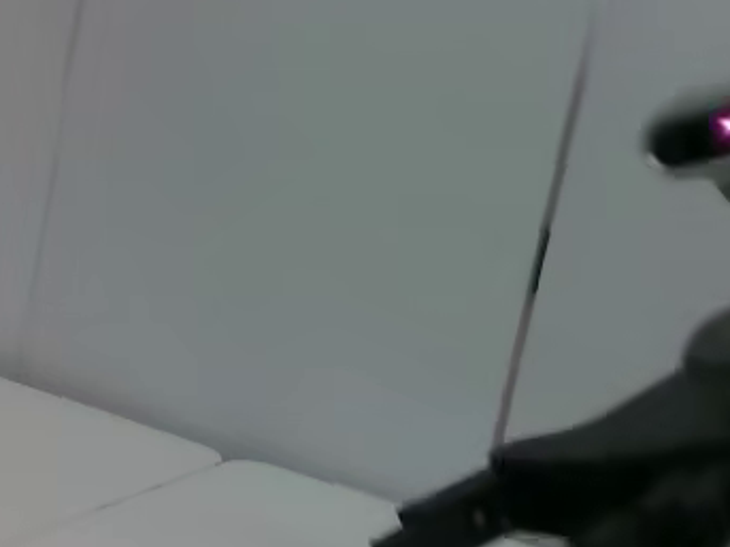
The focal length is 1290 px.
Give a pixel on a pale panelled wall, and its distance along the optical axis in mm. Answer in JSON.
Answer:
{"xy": [292, 73], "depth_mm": 829}

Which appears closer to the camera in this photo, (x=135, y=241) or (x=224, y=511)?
(x=224, y=511)

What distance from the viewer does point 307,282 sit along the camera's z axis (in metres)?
0.83

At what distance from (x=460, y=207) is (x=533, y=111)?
72 mm

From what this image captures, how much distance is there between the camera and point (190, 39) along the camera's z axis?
2.804ft

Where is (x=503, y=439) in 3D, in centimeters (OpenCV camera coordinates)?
(8.4, 10.1, 79.2)

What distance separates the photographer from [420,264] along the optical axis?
0.81m

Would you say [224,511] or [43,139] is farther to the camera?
[43,139]

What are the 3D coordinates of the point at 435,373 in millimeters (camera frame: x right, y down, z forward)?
(44, 62, 806)

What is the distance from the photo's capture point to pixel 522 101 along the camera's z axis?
2.542 ft

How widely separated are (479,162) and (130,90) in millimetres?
251

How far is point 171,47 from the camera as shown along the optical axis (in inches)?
33.88

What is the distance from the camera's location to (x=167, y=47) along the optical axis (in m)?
0.86

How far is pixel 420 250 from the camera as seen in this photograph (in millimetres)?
804

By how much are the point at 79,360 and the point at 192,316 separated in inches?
3.80

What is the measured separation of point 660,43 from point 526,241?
137 millimetres

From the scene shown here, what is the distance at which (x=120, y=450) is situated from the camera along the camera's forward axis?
809mm
